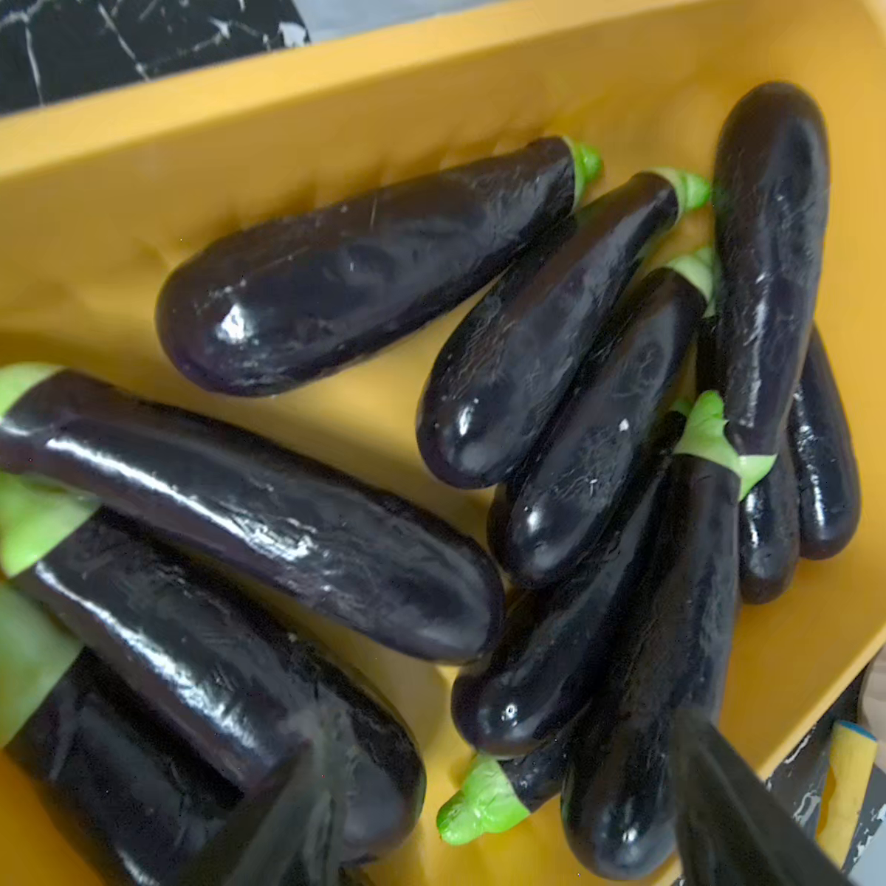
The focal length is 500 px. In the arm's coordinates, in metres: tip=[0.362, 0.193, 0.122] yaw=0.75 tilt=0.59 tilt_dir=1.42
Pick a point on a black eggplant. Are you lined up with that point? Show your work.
Black eggplant: pixel (520, 693)
Where the gripper would land: (435, 627)
Gap right in the picture ≈ 0.027 m
Gap up in the picture ≈ -0.027 m
Picture right, in the arm's axes = (cos(yaw), sin(yaw)) = (cos(0.75), sin(0.75)) = (0.732, 0.682)
Picture up, in the arm's axes = (-sin(yaw), cos(yaw)) = (-0.682, 0.732)
Move = gap right * picture right + gap up * picture up = 0.027 * (0.732, 0.682) + (-0.027) * (-0.682, 0.732) = (0.038, -0.001) m
Target = tip + move = (0.362, 0.193) + (0.038, -0.001) = (0.400, 0.192) m
Distance to move = sqrt(0.038^2 + (-0.001)^2) = 0.038 m
Lined up (within 0.02 m)? 0.038 >= 0.02, so no
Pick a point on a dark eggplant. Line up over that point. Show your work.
Dark eggplant: pixel (515, 348)
Where the gripper would land: (435, 627)
Gap right in the picture ≈ 0.029 m
Gap up in the picture ≈ 0.072 m
Picture right, in the arm's axes = (cos(yaw), sin(yaw)) = (cos(0.75), sin(0.75)) = (0.732, 0.682)
Picture up, in the arm's axes = (-sin(yaw), cos(yaw)) = (-0.682, 0.732)
Move = gap right * picture right + gap up * picture up = 0.029 * (0.732, 0.682) + 0.072 * (-0.682, 0.732) = (-0.028, 0.072) m
Target = tip + move = (0.362, 0.193) + (-0.028, 0.072) = (0.334, 0.265) m
Distance to move = sqrt((-0.028)^2 + 0.072^2) = 0.077 m
Lined up already (within 0.02 m)? 0.077 >= 0.02, so no
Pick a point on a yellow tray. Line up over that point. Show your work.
Yellow tray: pixel (9, 235)
Where the gripper would land: (435, 627)
Gap right in the picture ≈ -0.082 m
Gap up in the picture ≈ 0.086 m
Picture right, in the arm's axes = (cos(yaw), sin(yaw)) = (cos(0.75), sin(0.75)) = (0.732, 0.682)
Picture up, in the arm's axes = (-sin(yaw), cos(yaw)) = (-0.682, 0.732)
Move = gap right * picture right + gap up * picture up = -0.082 * (0.732, 0.682) + 0.086 * (-0.682, 0.732) = (-0.119, 0.007) m
Target = tip + move = (0.362, 0.193) + (-0.119, 0.007) = (0.243, 0.200) m
Distance to move = sqrt((-0.119)^2 + 0.007^2) = 0.119 m
Lined up already (within 0.02 m)? 0.119 >= 0.02, so no
